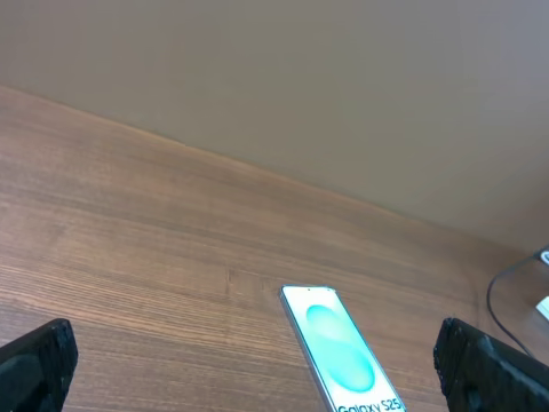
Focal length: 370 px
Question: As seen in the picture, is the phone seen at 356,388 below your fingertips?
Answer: yes

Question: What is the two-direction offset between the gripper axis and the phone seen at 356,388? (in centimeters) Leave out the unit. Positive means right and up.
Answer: [8.2, -20.3]

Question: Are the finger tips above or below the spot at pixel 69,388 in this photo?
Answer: above

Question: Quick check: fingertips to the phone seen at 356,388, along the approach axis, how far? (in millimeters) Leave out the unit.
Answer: 142

